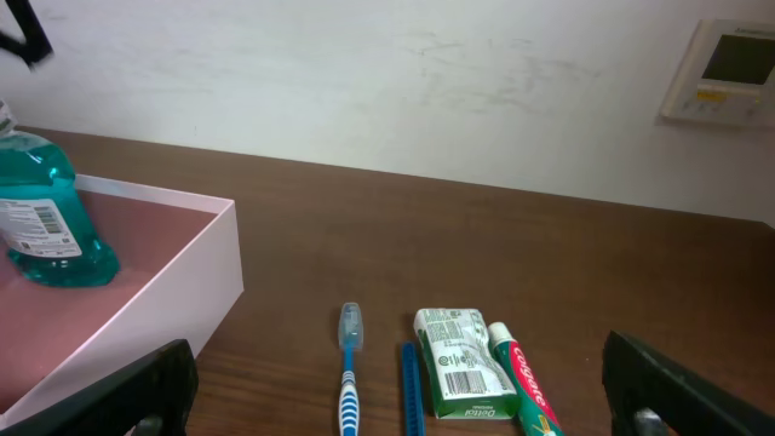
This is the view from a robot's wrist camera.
Q: Find the left/right offset of the blue comb at pixel (409,367) relative to the tips of the gripper. Answer in cm.
A: 1.8 cm right
Q: Which one is the hand closer to, the teal bottle or the toothbrush?
A: The toothbrush
Q: For alignment with the toothpaste tube at pixel (537,413), how should the TCP move across and up or down in its own frame in cm?
A: 9.9 cm right and 15.1 cm down
Q: Checking: how far is the blue comb at pixel (409,367) from my camera right now in cm?
A: 29.0 cm
Q: Seen from my wrist camera, is the blue comb at pixel (409,367) above or below my line, and how far in cm?
A: 15.1 cm down
Q: Along the approach vector, what's the offset from the TCP to the toothpaste tube at pixel (537,413) in cm?
A: 10.7 cm
